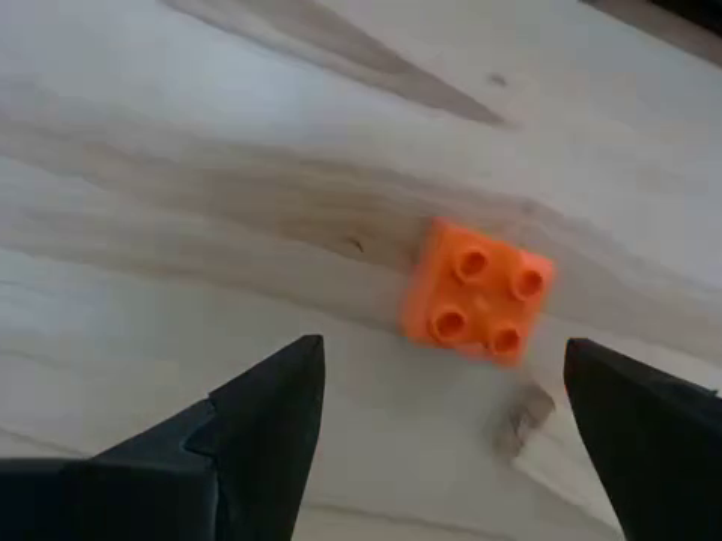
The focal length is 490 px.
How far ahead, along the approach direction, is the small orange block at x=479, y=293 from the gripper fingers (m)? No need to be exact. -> ~0.02 m.
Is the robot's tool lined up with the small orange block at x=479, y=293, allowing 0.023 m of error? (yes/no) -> Yes.
